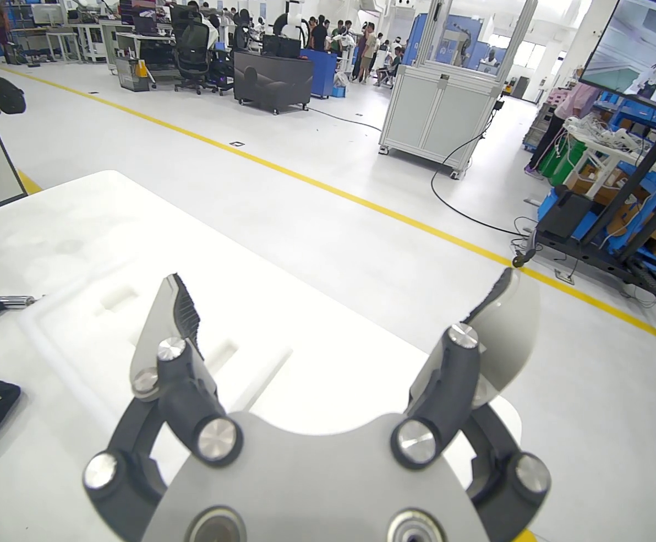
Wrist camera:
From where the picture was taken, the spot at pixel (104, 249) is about 46.6 cm away.
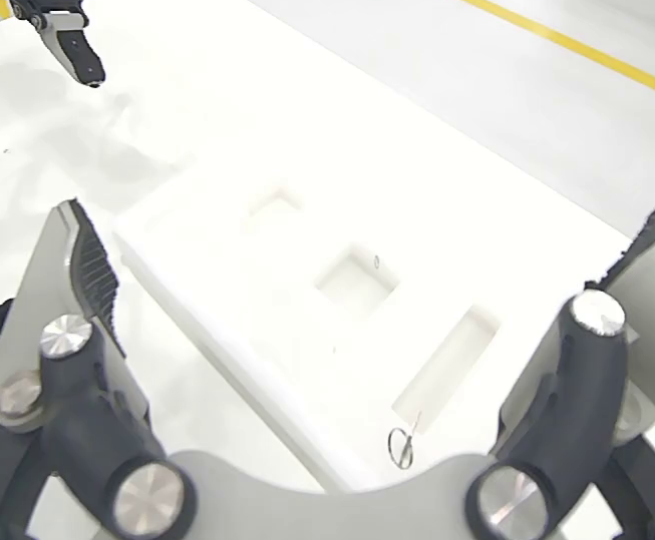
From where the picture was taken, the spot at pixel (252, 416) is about 34.2 cm away.
